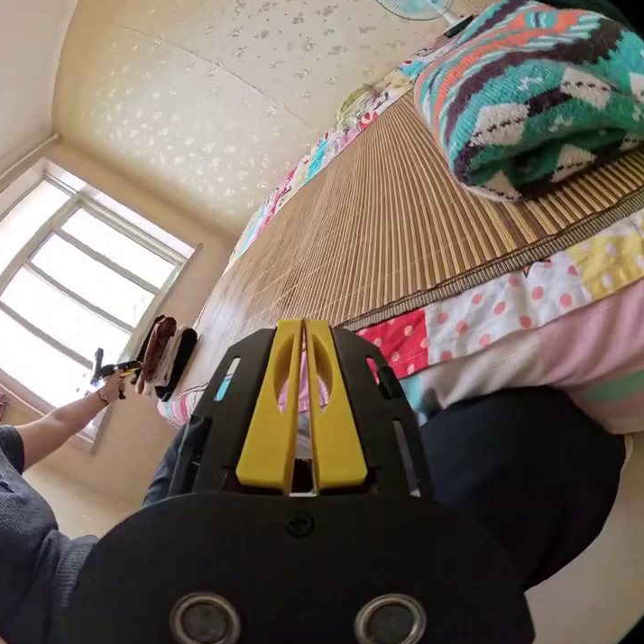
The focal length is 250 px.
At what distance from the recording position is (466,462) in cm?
14.3

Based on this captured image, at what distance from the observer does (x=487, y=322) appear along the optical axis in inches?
6.47

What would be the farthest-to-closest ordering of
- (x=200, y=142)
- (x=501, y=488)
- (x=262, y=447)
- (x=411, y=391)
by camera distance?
1. (x=200, y=142)
2. (x=411, y=391)
3. (x=501, y=488)
4. (x=262, y=447)

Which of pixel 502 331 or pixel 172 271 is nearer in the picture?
pixel 502 331

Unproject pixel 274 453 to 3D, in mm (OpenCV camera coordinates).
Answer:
(-12, 36, 63)

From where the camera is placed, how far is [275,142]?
144.4 cm

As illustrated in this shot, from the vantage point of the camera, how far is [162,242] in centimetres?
201.4

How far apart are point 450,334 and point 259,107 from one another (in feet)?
5.911

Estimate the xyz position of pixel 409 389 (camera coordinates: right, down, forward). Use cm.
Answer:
(7.3, 5.5, 20.1)

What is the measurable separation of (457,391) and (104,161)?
302.4 centimetres

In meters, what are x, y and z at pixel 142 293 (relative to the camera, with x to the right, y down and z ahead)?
(-1.511, -0.256, 1.809)

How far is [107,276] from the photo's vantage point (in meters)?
1.641

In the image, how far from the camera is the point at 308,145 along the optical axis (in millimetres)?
1435

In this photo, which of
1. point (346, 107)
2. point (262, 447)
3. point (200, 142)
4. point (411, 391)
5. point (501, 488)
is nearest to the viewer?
point (262, 447)

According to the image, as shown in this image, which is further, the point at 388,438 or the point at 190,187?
the point at 190,187

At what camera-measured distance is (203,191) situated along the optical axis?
1.840 m

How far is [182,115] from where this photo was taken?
1275mm

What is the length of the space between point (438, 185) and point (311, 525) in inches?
14.15

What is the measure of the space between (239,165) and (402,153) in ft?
5.427

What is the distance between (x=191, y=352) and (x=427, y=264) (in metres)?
1.084

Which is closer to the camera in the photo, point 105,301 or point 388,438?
point 388,438

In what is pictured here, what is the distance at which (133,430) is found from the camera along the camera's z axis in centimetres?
134.8

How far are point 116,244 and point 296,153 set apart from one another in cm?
176.4
